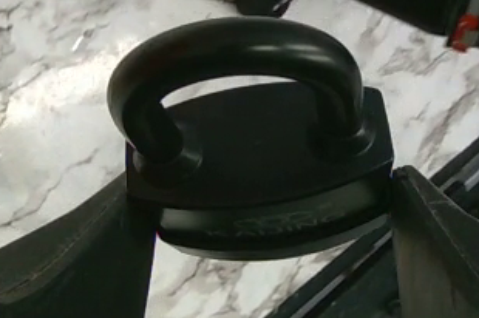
range to the black lock	111 millimetres
the black lock_width	50 millimetres
